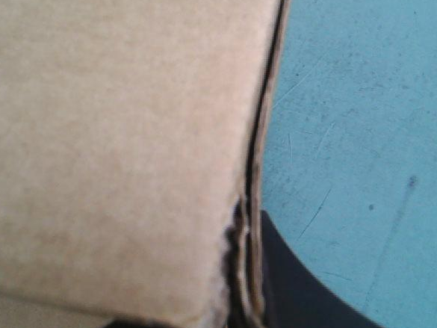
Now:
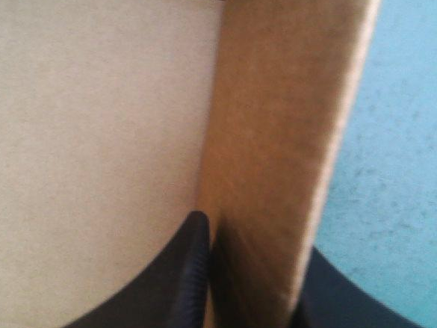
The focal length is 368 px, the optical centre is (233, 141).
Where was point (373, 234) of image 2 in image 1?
[361, 88]
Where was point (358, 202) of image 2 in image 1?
[351, 70]
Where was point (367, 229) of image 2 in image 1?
[357, 86]
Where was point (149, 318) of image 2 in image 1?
on the gripper
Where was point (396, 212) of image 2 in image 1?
[373, 77]
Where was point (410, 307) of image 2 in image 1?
[386, 134]
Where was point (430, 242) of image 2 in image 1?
[395, 95]
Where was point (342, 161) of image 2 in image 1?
[341, 47]
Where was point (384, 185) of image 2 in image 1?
[365, 62]
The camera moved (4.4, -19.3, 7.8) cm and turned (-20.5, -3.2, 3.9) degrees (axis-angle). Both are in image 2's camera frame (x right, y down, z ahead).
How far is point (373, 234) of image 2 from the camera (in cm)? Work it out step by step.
In image 1: (361, 88)
Lens distortion: small
Without the rotation = (361, 88) rotated by (20.5, 3.2, -3.9) degrees = (394, -75)
Disparity in y = -75 - 234 = -309 px
Pixels from centre = -75 - 141 = -216 px
Depth = (focal length * move down - pixels from centre * move ahead) / disparity = (368 * (-19.3) - (-216) * 7.8) / (-309) = (-7102.4 - (-1684.8)) / (-309) = -5417.6 / (-309) = 17.5 cm
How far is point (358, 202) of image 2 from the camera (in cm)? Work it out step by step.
In image 1: (351, 70)
Lens distortion: small
Without the rotation = (351, 70) rotated by (20.5, 3.2, -3.9) degrees = (384, -98)
Disparity in y = -98 - 202 = -300 px
Pixels from centre = -98 - 141 = -239 px
Depth = (focal length * move down - pixels from centre * move ahead) / disparity = (368 * (-19.3) - (-239) * 7.8) / (-300) = (-7102.4 - (-1864.2)) / (-300) = -5238.2 / (-300) = 17.5 cm
